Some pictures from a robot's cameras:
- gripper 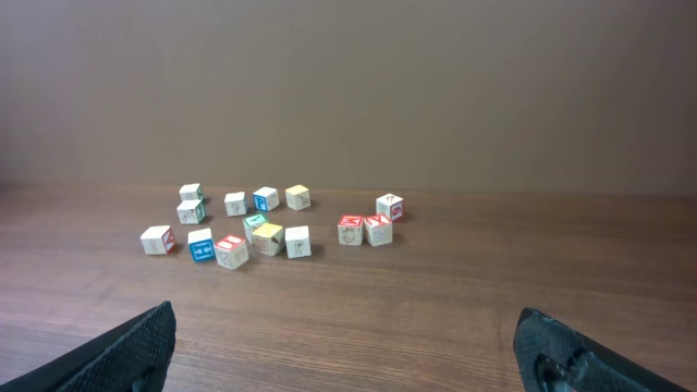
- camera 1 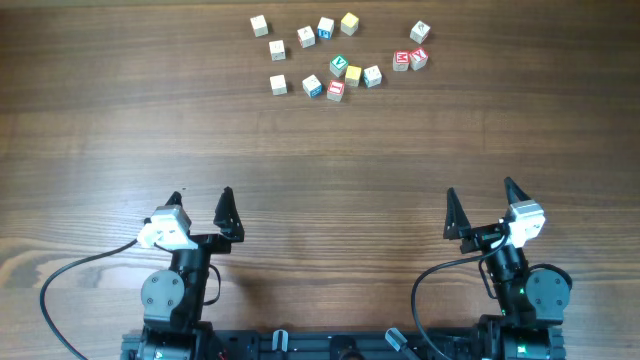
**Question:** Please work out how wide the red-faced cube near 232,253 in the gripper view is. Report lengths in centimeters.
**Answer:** 4.0 cm.

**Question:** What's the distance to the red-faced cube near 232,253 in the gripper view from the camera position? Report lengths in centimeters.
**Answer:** 43.8 cm.

